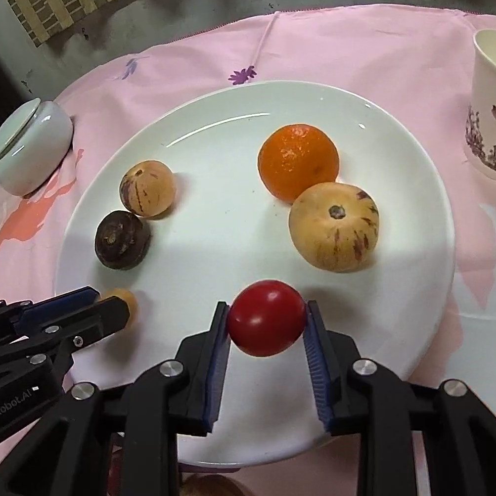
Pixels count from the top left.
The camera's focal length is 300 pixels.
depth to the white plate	19.5 cm
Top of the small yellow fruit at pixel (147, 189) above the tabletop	3.5 cm
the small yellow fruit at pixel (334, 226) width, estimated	4.5 cm
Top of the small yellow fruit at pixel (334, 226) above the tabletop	3.4 cm
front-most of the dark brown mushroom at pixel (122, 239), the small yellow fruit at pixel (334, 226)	The small yellow fruit
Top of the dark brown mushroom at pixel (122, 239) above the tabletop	2.5 cm
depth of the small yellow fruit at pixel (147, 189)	19.1 cm
